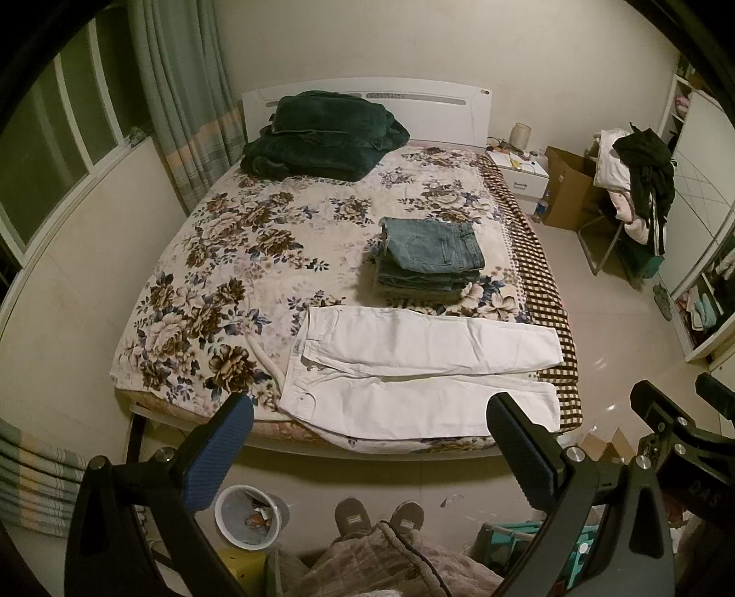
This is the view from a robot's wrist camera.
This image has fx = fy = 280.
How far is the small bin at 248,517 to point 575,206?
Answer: approx. 2524 mm
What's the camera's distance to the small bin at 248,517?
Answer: approx. 728 mm
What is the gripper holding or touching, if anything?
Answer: The gripper is not holding or touching anything.
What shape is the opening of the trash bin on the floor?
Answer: The opening of the trash bin is round.
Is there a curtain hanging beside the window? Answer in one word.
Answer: Yes
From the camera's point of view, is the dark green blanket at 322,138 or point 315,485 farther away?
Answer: the dark green blanket at 322,138
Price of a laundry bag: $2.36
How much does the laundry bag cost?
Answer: It costs $2.36
